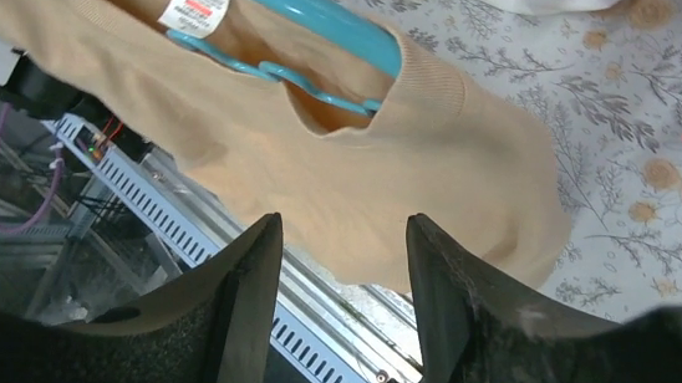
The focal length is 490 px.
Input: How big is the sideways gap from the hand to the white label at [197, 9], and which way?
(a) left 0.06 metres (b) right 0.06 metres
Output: (a)
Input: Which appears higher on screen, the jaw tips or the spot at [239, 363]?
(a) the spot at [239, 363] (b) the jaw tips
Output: (b)
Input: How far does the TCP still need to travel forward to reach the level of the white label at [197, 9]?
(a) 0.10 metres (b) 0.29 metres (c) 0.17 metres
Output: (a)
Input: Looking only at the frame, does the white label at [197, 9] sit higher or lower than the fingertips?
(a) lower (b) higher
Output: (b)
